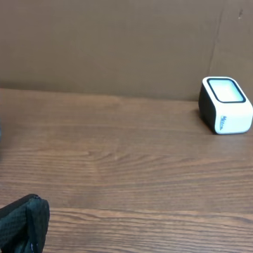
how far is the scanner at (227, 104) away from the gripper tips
Estimated at 41.3 centimetres.
